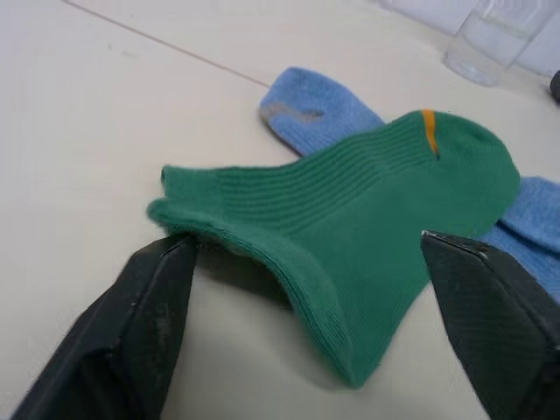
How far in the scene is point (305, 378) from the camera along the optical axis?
99mm

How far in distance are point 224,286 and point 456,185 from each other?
14.3 cm

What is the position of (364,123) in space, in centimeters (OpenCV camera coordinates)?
(5.0, -5.0, 20.5)

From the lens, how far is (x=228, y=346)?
9.8 cm

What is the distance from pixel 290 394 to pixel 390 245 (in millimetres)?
77

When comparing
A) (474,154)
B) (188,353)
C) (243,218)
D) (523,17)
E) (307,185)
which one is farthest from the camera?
(523,17)

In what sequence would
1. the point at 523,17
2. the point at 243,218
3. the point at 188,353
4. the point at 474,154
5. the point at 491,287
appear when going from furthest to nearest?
1. the point at 523,17
2. the point at 474,154
3. the point at 243,218
4. the point at 188,353
5. the point at 491,287

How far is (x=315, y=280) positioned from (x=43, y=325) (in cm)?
7.3

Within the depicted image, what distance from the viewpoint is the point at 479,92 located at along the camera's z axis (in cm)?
35.7

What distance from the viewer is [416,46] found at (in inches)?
15.87

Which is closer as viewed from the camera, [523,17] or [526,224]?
[526,224]

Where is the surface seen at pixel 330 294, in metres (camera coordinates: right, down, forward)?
(0.016, 0.027, 0.110)

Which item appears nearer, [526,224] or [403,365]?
[403,365]

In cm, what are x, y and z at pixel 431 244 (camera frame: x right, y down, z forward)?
(4.1, 1.0, 9.4)

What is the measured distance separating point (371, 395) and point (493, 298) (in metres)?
0.053

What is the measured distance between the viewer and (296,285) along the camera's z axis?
95mm

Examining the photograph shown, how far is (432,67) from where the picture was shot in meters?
0.366

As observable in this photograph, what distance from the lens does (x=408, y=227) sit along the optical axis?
15.8 cm

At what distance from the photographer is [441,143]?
214mm

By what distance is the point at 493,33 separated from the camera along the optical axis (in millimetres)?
342

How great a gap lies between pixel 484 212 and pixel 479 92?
0.239 m

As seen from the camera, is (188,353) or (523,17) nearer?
(188,353)

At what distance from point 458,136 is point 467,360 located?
0.565ft
